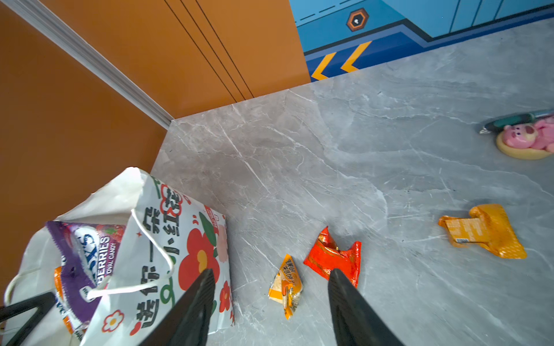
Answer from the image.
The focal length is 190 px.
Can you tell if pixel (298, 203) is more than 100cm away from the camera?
no
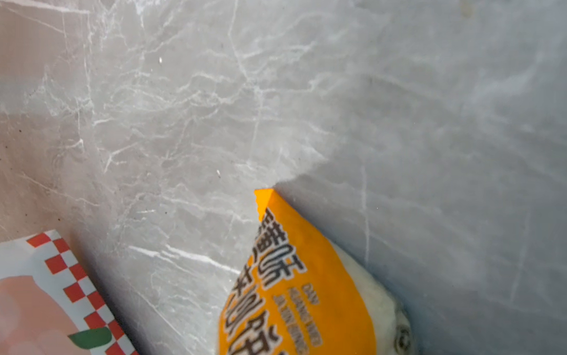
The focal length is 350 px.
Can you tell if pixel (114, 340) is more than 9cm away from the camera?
yes
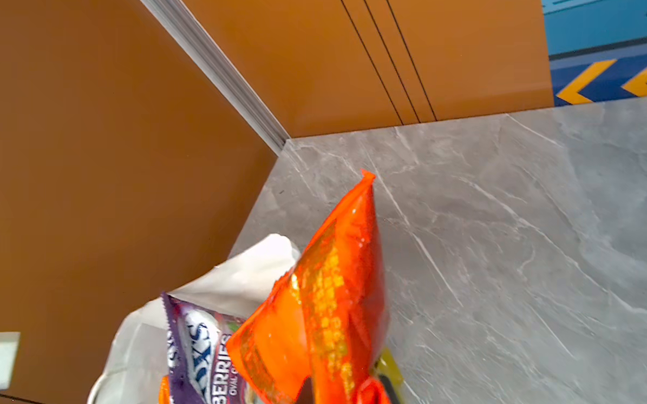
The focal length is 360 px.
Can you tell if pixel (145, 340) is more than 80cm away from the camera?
no
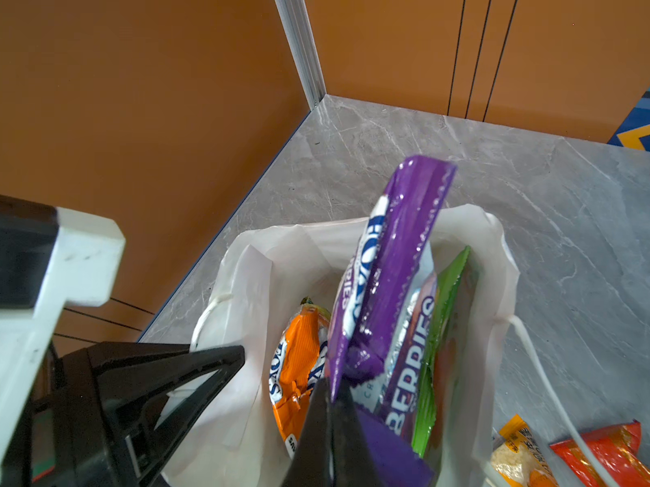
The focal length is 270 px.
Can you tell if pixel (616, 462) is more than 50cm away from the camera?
no
